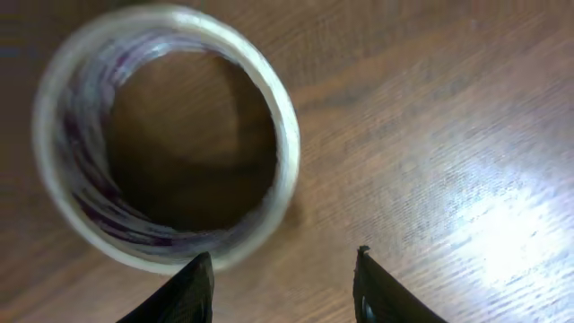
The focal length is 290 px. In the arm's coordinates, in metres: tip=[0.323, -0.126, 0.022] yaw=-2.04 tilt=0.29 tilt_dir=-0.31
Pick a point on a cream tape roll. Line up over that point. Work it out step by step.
Cream tape roll: pixel (91, 210)
Going straight down, the gripper lands at: (288, 230)
Error right in the picture: about -0.074 m
Error up in the picture: about 0.013 m
Picture right, in the arm's axes = (cos(yaw), sin(yaw)) = (cos(-2.04), sin(-2.04)) = (-0.452, -0.892)
Picture up, in the arm's axes = (-sin(yaw), cos(yaw)) = (0.892, -0.452)
Move = error right * picture right + error up * picture up = -0.074 * (-0.452, -0.892) + 0.013 * (0.892, -0.452) = (0.045, 0.060) m
New position = tip + move = (0.323, -0.126) + (0.045, 0.060) = (0.368, -0.066) m
Distance to move = sqrt(0.045^2 + 0.060^2) = 0.075 m
Lined up already (within 0.02 m)? 0.075 >= 0.02, so no
